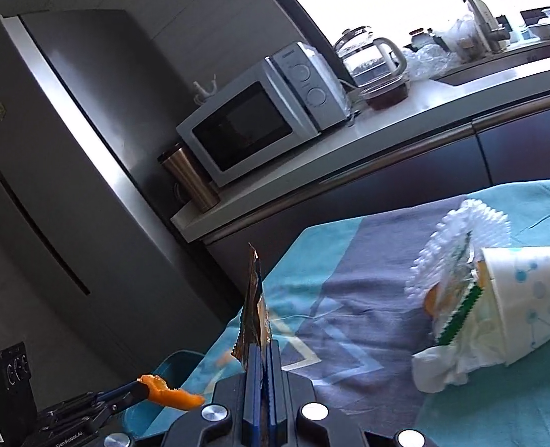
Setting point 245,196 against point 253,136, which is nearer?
point 245,196

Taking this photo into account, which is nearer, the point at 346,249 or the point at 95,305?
the point at 346,249

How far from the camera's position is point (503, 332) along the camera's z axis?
0.151 metres

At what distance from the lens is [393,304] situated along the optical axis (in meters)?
0.285

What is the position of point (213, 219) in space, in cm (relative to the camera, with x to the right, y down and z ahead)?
(-15.5, -1.1, 77.9)

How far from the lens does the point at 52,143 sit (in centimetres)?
67.5

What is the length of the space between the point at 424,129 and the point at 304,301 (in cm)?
40.7

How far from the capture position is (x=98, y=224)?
779 mm

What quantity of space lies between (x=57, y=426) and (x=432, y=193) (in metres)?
0.698

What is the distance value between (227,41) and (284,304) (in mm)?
1072

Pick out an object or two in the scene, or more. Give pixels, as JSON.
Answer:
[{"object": "paper cup", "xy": [533, 298]}]

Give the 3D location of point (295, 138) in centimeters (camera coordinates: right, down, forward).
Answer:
(5.4, -22.5, 79.3)

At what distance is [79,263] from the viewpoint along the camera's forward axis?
0.906 meters

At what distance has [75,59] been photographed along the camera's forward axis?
0.719m

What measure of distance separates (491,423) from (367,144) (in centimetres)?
52.9

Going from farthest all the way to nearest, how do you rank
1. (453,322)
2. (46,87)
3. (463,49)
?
(463,49) → (46,87) → (453,322)

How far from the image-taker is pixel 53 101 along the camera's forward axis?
0.622 metres

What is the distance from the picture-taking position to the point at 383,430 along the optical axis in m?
0.176
